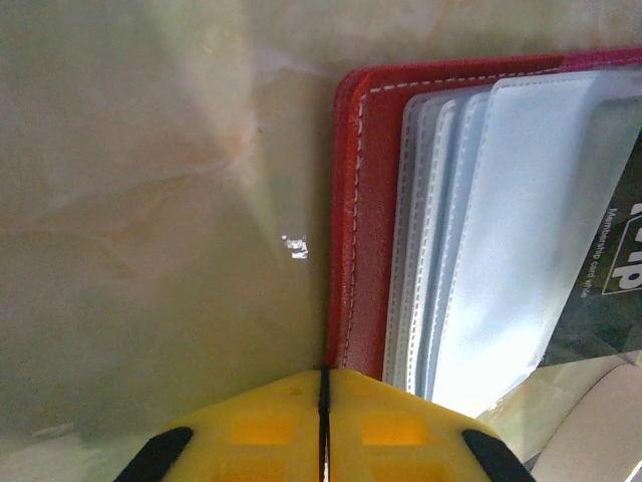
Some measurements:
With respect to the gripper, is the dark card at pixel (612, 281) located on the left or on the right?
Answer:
Right.
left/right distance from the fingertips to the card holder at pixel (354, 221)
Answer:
0.005m to the right.
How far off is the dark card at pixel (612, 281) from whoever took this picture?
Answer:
0.114m.
